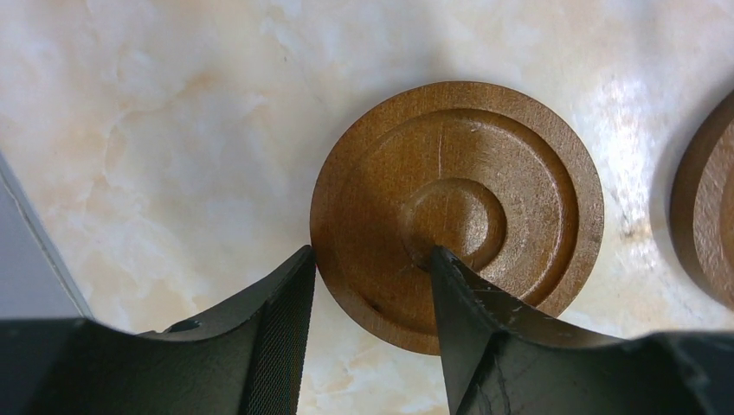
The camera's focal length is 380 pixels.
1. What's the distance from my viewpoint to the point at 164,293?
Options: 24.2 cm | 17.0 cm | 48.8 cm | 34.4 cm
17.0 cm
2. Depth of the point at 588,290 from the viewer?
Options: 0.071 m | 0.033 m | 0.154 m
0.154 m
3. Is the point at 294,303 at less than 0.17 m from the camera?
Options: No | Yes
Yes
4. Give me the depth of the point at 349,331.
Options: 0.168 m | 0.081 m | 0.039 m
0.168 m
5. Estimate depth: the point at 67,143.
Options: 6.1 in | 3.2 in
6.1 in
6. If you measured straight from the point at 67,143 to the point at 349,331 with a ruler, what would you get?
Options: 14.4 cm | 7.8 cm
14.4 cm
